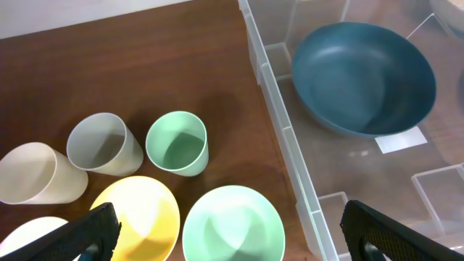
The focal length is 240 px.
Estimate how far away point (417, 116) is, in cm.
31.4
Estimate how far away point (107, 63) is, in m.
0.45
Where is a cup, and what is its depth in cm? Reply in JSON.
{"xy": [176, 145], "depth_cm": 36.1}
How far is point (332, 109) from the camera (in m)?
0.38
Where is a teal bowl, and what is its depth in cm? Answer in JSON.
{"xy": [234, 232], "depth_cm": 31.9}
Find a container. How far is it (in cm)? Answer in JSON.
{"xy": [342, 170], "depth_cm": 34.5}
